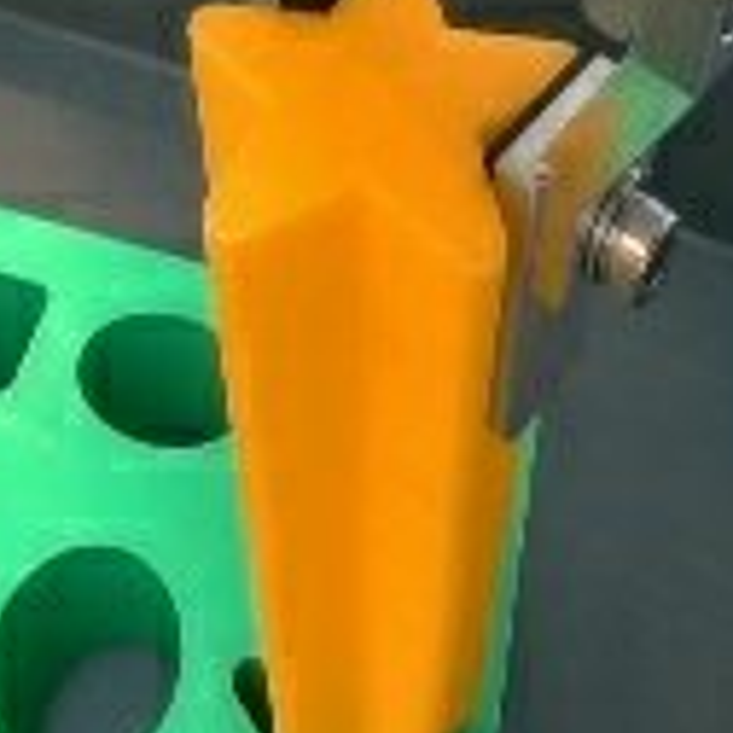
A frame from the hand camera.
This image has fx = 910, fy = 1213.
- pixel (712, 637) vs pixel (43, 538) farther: Pixel (712, 637).
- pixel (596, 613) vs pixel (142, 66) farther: Pixel (142, 66).
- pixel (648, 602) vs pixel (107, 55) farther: Pixel (107, 55).
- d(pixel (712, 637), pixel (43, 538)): 22.1 centimeters.
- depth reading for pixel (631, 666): 30.1 centimeters.
